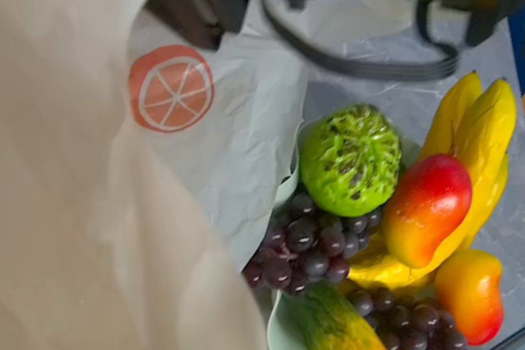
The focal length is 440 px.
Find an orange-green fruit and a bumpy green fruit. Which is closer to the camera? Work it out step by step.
Orange-green fruit: pixel (466, 283), depth ~ 34.7 cm
Bumpy green fruit: pixel (352, 148), depth ~ 28.1 cm
Comparison: 28.1 < 34.7
Answer: bumpy green fruit
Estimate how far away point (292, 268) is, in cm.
28.3
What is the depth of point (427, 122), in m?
0.516
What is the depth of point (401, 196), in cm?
32.3
